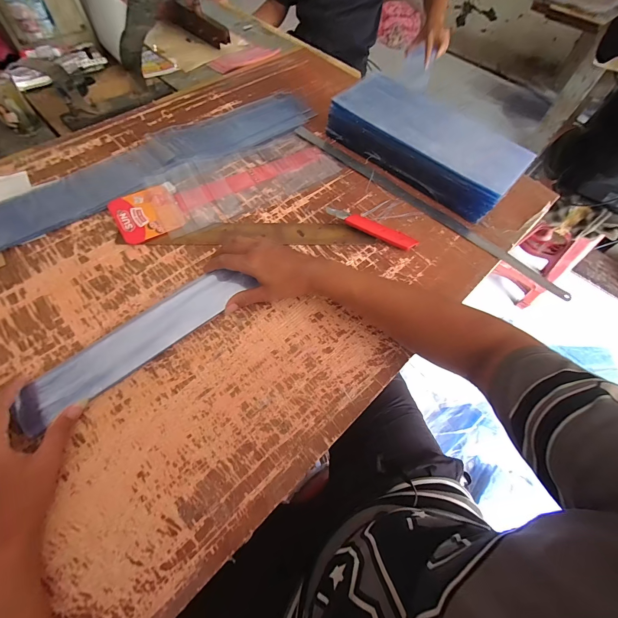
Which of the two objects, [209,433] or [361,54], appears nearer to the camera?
[209,433]

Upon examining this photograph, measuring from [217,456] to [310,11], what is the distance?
1.618m

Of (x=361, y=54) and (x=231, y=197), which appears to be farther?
(x=361, y=54)

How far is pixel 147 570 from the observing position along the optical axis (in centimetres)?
31.8

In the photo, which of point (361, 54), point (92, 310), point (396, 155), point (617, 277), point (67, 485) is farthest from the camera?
point (617, 277)

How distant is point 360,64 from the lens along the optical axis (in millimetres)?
1308

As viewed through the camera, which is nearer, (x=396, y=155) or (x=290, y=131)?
(x=396, y=155)

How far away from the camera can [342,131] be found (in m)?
0.632

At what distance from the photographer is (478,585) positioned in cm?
20.4

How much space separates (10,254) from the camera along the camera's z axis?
469 millimetres

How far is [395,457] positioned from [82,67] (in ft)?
3.755

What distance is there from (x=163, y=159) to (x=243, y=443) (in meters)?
0.524

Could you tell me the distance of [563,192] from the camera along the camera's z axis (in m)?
1.129

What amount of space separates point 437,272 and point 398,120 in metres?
0.322

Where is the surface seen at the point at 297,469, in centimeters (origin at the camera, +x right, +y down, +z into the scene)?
(-1.4, 19.8, 36.8)

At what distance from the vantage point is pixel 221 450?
0.371 meters

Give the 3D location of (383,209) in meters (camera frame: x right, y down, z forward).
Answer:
(0.143, -0.191, 0.571)

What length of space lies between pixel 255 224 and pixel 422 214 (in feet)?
1.049

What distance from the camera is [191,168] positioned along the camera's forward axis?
55.4 centimetres

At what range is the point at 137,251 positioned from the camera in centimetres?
49.0

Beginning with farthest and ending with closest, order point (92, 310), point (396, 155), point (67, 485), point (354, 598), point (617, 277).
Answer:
point (617, 277), point (396, 155), point (92, 310), point (67, 485), point (354, 598)

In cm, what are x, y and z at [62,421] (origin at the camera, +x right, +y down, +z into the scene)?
(-29.1, 13.2, 35.1)

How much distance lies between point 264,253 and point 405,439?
1.451 ft
